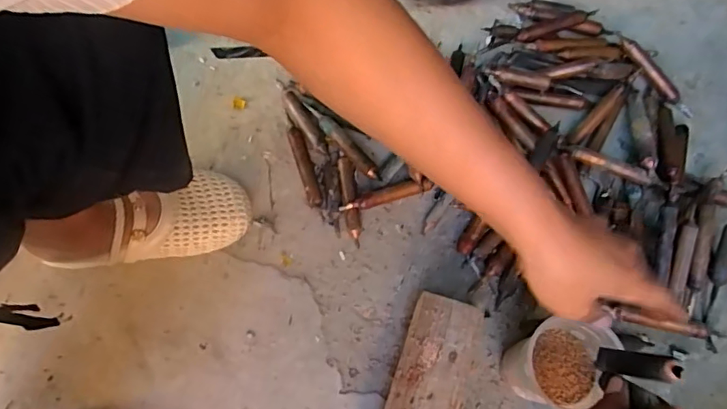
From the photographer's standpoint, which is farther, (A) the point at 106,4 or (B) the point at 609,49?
(B) the point at 609,49

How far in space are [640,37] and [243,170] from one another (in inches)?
21.52

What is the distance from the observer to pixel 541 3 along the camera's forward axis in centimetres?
69.0

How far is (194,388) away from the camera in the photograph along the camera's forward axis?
1.846 feet

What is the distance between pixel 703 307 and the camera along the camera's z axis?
1.919ft

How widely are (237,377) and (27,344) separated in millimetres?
243

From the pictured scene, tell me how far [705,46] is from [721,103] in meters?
0.08

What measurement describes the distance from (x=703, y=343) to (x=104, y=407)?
2.170 feet

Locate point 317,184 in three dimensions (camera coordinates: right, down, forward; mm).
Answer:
(-57, -25, 638)

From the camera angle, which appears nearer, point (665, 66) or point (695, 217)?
point (695, 217)

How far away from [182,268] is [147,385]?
0.432 feet

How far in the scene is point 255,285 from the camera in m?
0.60

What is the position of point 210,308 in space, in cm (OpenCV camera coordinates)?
(-17.4, 11.8, 58.3)

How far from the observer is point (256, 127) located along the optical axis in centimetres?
66.0

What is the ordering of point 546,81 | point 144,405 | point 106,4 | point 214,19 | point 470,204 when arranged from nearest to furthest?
1. point 106,4
2. point 214,19
3. point 470,204
4. point 144,405
5. point 546,81

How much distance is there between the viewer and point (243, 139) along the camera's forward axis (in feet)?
2.15

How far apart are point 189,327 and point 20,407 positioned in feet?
0.65

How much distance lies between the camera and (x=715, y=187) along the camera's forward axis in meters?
0.60

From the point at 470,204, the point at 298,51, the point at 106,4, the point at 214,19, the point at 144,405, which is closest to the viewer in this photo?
the point at 106,4

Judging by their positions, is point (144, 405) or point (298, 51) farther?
point (144, 405)

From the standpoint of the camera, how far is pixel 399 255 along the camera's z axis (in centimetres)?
61.6

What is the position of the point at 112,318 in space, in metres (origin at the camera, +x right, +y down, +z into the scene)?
(-0.286, 0.130, 0.585)

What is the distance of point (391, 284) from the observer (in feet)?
1.99
